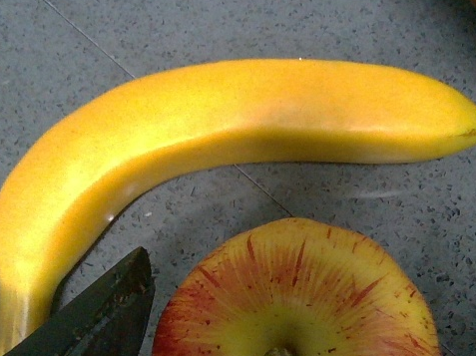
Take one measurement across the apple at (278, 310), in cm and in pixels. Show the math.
Real size ≈ 5.8 cm
Edges: (164, 310), (429, 310)
Size in pixels = 429 - 164 = 265 px
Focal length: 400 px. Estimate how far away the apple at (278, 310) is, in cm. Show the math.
Depth = focal length × real size / size in pixels = 400 × 5.8 / 265 = 8.8 cm
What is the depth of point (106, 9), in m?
0.21
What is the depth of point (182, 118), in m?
0.14
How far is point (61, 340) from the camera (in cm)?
6.6
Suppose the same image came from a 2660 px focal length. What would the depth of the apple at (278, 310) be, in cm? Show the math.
Depth = focal length × real size / size in pixels = 2660 × 5.8 / 265 = 58.2 cm
